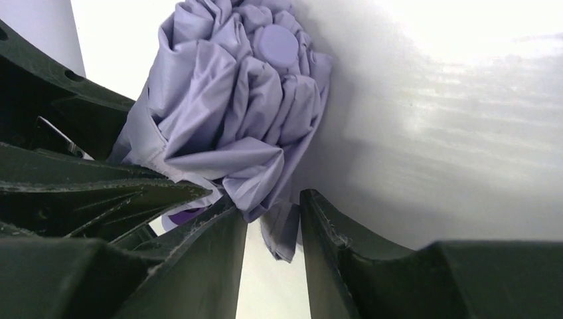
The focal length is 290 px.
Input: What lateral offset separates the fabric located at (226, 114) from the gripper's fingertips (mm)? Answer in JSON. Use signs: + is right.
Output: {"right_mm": -17}
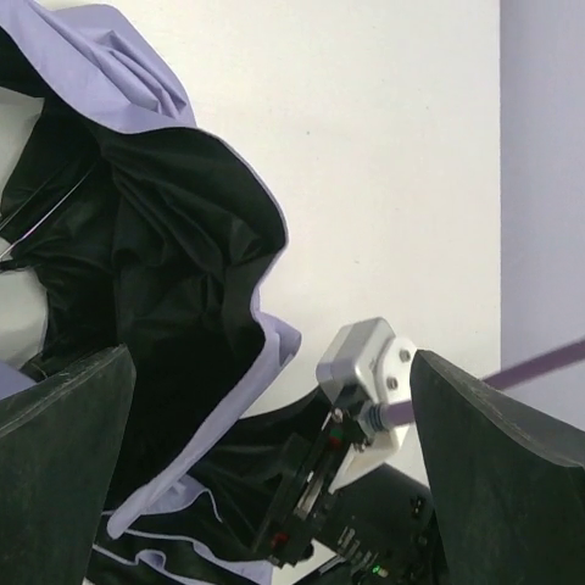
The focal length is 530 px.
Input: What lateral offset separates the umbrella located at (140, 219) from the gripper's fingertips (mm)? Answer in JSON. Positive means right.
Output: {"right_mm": -65}
